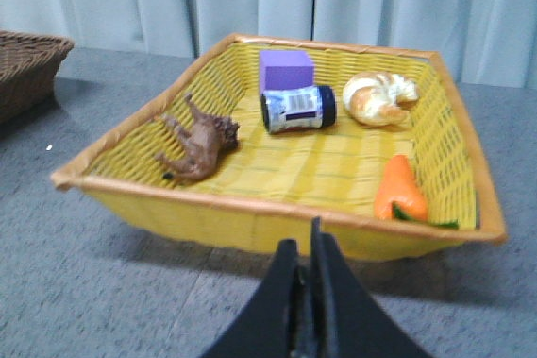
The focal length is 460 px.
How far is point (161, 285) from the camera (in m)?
0.325
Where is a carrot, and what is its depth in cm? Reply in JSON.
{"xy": [399, 189], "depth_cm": 35.5}
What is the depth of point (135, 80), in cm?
67.4
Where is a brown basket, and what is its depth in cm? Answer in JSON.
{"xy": [25, 81], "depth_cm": 52.6}
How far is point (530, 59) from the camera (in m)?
0.716
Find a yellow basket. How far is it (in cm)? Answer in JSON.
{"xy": [279, 180], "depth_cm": 43.4}
